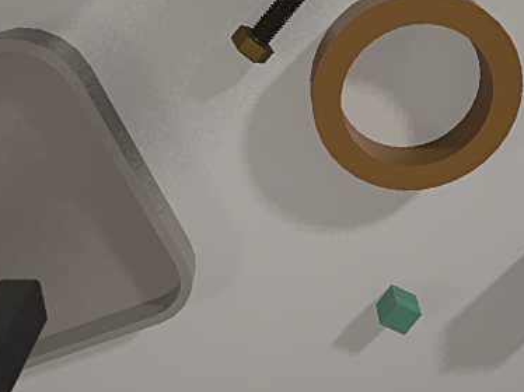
[request] What's the depth to the bolt @ column 269, row 24 (inches)?
[reply] Approximately 12.3 inches.
[request] Tell me how far into the scene the block @ column 398, row 309 sits, measured from the camera. Give it in inches.
[reply] Approximately 15.4 inches.
[request] Is the surface at column 212, row 283 or is the surface at column 432, row 181 the farther one from the camera?
[reply] The surface at column 212, row 283.
[request] How distant is the block @ column 398, row 309 from the bolt @ column 269, row 24 (inches)?
[reply] Approximately 7.4 inches.
[request] Estimate depth: the surface at column 445, row 263. Give it in inches.
[reply] Approximately 15.6 inches.
[request] Okay, the surface at column 341, row 188 versus the surface at column 492, row 351: which one's closer to the camera?
[reply] The surface at column 341, row 188.
[request] What's the depth to the surface at column 217, row 217 (inches)?
[reply] Approximately 15.1 inches.
